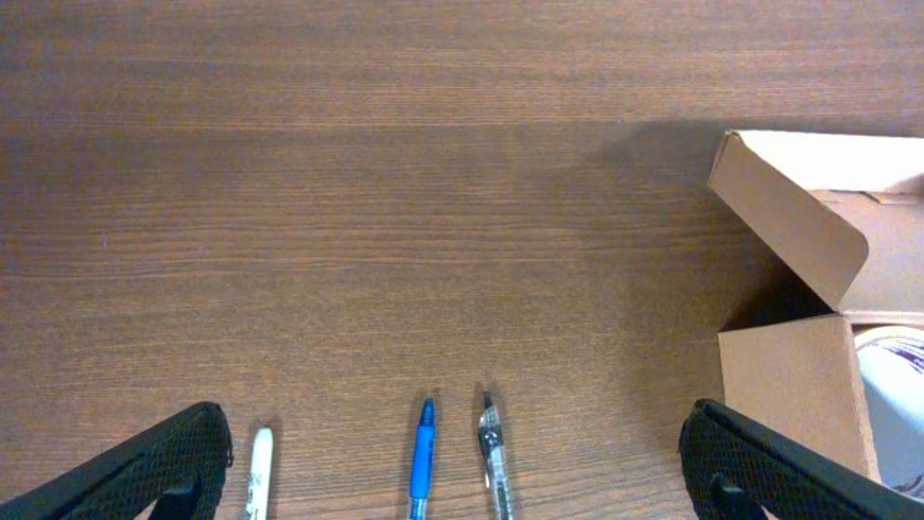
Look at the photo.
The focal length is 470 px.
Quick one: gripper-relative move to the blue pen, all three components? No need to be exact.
1 inch left, 6 inches down, 5 inches forward
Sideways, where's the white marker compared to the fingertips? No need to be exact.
5 inches left
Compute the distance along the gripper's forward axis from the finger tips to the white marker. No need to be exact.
5 inches
